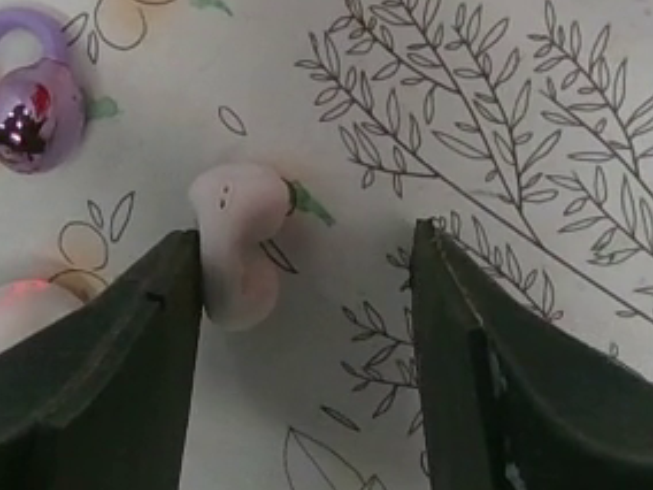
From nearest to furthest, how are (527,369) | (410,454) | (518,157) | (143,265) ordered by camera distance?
1. (527,369)
2. (143,265)
3. (518,157)
4. (410,454)

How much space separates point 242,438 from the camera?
0.172 metres

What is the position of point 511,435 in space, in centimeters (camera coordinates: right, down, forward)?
(1.5, 1.6, 7.8)

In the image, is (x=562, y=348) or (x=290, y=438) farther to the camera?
(x=290, y=438)

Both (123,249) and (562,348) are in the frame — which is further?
(123,249)

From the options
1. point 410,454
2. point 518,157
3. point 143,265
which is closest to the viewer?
point 143,265

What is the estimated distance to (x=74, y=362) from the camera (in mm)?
92

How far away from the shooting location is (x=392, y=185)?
151 millimetres

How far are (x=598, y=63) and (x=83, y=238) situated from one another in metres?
0.093

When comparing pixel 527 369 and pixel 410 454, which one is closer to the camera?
pixel 527 369

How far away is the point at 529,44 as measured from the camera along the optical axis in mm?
140

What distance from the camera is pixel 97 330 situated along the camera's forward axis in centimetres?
10.1

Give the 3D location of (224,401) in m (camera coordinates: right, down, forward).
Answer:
(-0.019, 0.028, 0.170)

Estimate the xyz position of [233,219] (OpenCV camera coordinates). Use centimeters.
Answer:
(-1.6, -0.5, 15.3)

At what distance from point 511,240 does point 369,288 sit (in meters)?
0.026

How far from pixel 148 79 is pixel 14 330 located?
0.161ft

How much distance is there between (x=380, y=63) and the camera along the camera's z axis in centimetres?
14.4

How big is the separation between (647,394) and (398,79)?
0.244 feet

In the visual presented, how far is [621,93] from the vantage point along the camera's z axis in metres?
0.140

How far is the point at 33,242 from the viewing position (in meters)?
0.165

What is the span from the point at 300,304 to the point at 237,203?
0.022 metres

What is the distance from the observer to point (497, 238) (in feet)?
0.496

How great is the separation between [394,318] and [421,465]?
2.9 cm
